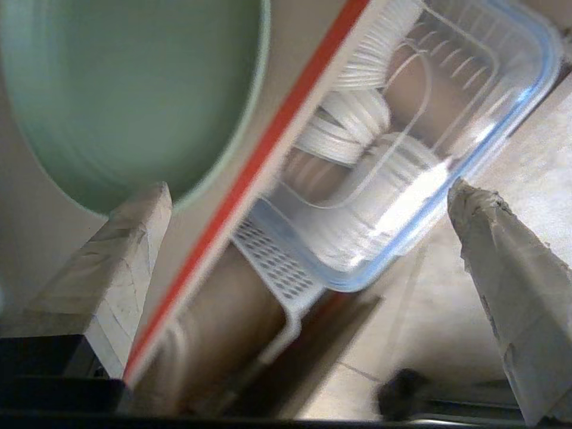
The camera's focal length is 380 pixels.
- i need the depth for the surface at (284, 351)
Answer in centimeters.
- Approx. 53.2 centimeters
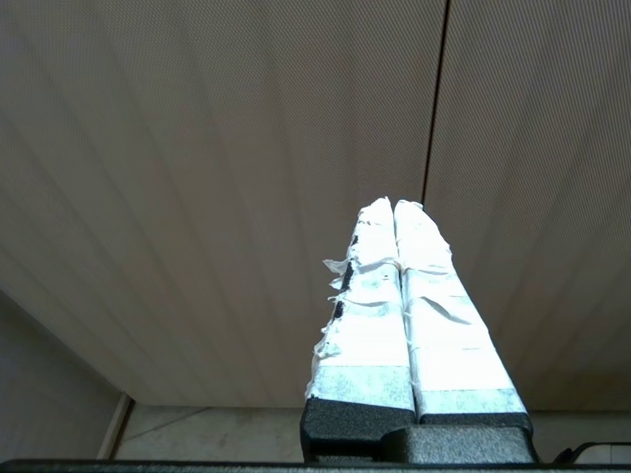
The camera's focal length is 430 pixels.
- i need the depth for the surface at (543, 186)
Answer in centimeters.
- Approx. 30.4 centimeters
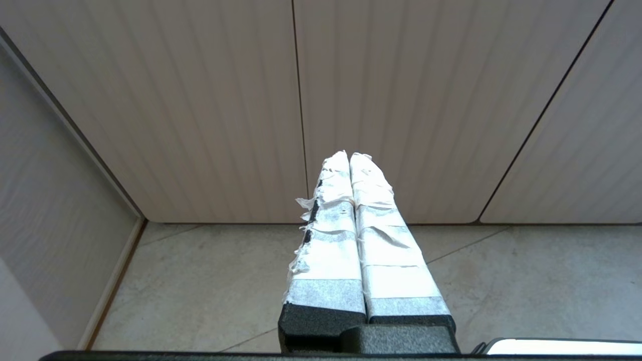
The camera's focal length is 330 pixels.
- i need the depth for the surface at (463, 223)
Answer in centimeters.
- Approx. 90.2 centimeters
